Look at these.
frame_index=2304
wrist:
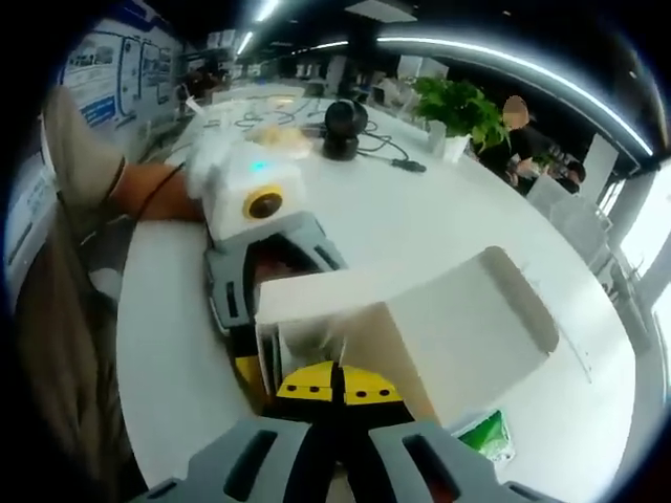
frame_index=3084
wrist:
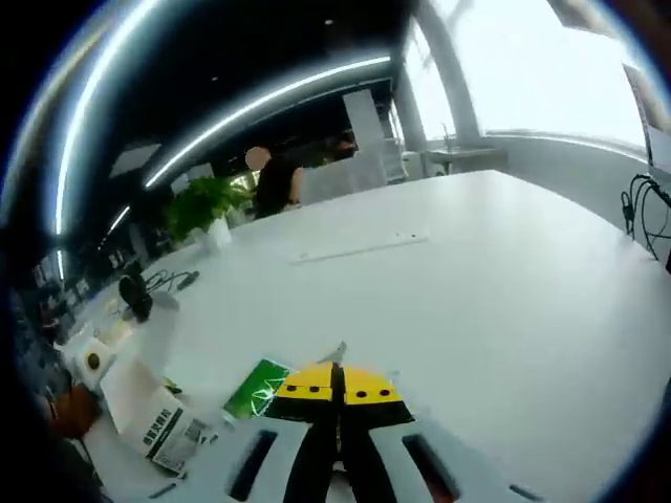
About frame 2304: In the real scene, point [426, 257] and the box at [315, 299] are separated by 21 cm, point to point.
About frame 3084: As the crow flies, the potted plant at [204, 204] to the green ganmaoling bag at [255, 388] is 74 cm.
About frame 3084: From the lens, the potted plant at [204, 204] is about 68 cm away.
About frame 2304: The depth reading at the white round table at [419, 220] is 35 cm.
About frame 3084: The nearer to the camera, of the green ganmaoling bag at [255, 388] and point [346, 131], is the green ganmaoling bag at [255, 388].
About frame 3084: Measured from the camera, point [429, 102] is 249 cm away.
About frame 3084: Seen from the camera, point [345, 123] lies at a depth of 406 cm.
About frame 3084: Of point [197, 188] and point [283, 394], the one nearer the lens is point [283, 394].
